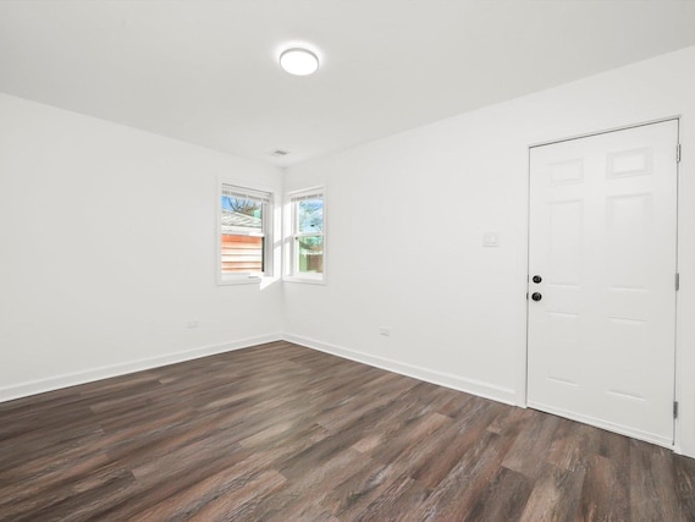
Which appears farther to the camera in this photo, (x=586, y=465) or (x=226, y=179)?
(x=226, y=179)

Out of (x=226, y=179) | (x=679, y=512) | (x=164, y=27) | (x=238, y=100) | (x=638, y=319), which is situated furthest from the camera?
(x=226, y=179)

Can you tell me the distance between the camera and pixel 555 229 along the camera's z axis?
2.72 m

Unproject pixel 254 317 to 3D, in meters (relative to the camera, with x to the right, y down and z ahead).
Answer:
(-1.33, 0.80, 4.72)

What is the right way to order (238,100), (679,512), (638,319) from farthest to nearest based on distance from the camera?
(238,100) → (638,319) → (679,512)

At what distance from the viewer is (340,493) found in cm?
177

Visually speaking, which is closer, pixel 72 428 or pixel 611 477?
pixel 611 477

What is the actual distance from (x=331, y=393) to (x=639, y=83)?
133 inches

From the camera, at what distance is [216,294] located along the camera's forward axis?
4.30 meters

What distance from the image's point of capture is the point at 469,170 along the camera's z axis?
10.4 feet

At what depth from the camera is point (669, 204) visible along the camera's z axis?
7.44 ft

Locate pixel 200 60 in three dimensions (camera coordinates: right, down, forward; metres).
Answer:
(-1.05, -1.43, 2.35)

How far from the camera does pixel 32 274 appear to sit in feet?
9.63

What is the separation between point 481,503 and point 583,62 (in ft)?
9.45

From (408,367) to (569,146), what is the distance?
2.50 metres

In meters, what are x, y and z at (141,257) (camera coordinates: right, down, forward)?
(-2.28, -0.04, 3.61)

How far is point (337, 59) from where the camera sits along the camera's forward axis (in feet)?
7.67

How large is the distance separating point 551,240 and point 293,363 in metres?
2.92

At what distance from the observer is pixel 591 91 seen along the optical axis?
2547mm

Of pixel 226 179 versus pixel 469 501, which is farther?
pixel 226 179

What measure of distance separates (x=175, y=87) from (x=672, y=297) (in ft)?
13.1

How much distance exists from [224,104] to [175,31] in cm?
97

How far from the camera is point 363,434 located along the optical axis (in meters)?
2.36
